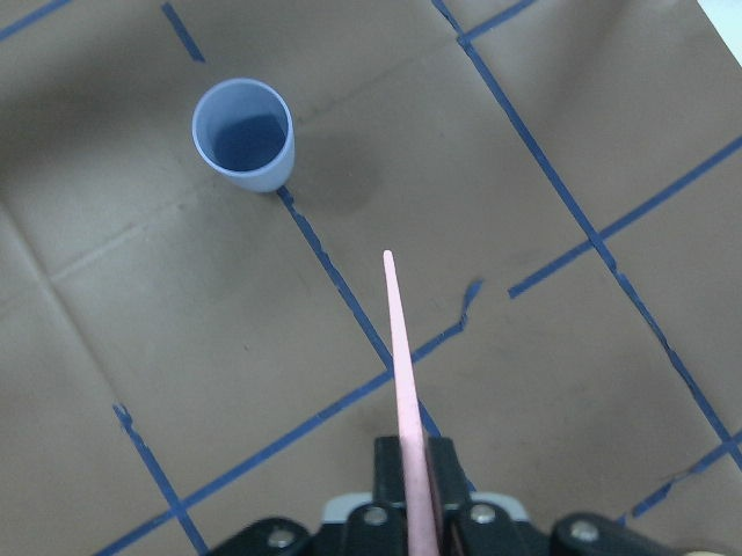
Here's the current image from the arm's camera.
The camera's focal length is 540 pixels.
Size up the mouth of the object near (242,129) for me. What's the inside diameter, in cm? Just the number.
8
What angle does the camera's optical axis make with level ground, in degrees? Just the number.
85
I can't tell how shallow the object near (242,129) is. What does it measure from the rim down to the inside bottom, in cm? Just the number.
10
